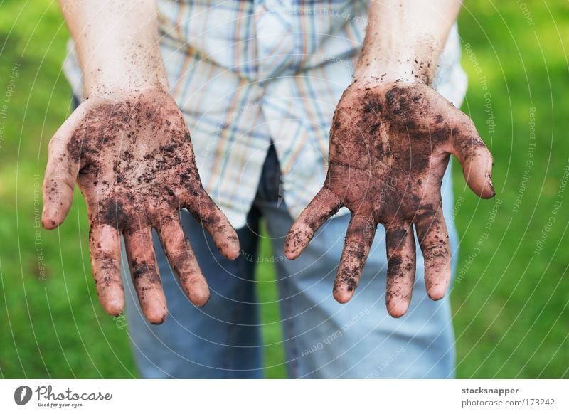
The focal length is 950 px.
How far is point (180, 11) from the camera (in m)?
1.029
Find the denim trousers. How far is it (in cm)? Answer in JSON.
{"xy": [299, 304], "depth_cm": 112.8}
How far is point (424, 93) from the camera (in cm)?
98.7
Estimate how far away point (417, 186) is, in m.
0.981
